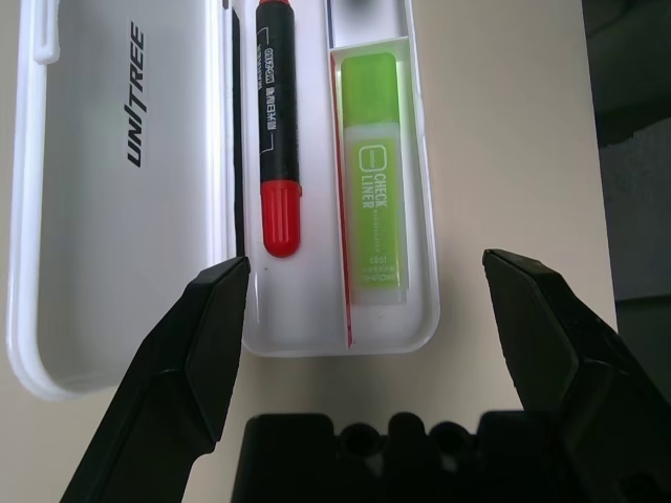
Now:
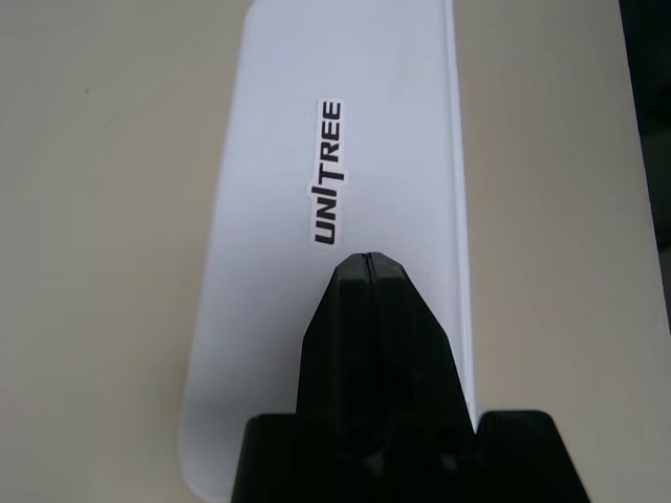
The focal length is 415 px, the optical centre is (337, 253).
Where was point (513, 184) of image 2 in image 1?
[466, 97]
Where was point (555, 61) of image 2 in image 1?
out of view
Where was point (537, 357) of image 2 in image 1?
[489, 237]
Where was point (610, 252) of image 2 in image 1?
[548, 144]
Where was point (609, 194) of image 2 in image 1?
[548, 93]
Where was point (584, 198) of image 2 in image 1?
[526, 100]
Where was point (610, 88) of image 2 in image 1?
out of view
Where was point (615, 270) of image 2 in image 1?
[552, 159]
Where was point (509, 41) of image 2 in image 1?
out of view
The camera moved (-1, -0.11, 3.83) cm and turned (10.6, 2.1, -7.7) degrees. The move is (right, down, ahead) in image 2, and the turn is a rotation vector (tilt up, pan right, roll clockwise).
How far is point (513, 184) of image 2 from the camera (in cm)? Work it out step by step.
In image 1: (466, 97)
Lens distortion: small
Without the rotation = (466, 97) rotated by (-10.6, -2.1, 7.7) degrees = (458, 197)
Disparity in x = 458 - 513 = -55 px
Pixels from centre = 458 - 337 = 121 px
Depth = (focal length × move right - pixels from centre × move ahead) / disparity = (415 × (-1) - 121 × 3.83) / (-55) = (-415 - 463.43) / (-55) = -878.43 / (-55) = 16.0 cm
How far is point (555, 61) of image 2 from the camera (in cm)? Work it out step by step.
In image 1: out of view, so can't triangulate
Depth ≈ 17.8 cm
